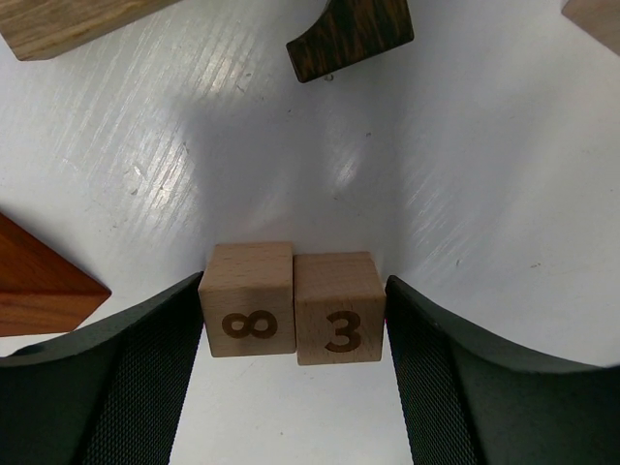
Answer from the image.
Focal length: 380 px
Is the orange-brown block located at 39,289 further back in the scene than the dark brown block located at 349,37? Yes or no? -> Yes.
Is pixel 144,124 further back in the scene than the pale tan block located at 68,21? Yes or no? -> Yes.
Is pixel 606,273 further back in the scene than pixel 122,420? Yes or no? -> Yes.
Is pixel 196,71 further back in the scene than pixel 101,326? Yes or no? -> Yes.
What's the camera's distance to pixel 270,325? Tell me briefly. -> Looks like 12.7 cm.
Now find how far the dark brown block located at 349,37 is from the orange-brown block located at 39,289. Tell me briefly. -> ~12.8 cm
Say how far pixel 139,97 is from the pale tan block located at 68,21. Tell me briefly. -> Just about 2.6 cm.
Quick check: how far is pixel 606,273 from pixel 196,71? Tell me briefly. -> 17.7 cm or so.
